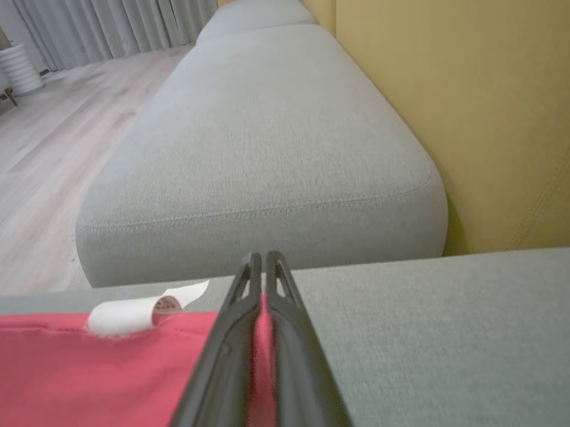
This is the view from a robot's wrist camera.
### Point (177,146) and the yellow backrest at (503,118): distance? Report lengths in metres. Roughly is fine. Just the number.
0.44

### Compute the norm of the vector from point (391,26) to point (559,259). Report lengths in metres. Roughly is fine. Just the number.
0.57

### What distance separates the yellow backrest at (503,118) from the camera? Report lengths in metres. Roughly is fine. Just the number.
0.36

